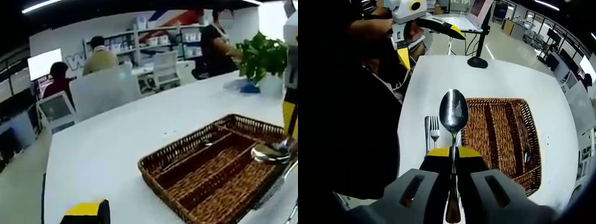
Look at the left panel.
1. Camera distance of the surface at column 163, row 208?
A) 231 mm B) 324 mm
B)
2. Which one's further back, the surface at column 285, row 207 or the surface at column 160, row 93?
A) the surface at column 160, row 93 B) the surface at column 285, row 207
A)
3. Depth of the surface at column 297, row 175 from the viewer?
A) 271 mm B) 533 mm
A)
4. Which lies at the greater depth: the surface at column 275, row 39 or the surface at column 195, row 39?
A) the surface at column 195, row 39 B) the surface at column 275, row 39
A)
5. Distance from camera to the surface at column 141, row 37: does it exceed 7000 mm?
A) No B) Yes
A)
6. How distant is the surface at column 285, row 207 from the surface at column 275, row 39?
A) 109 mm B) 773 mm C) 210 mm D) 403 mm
B)
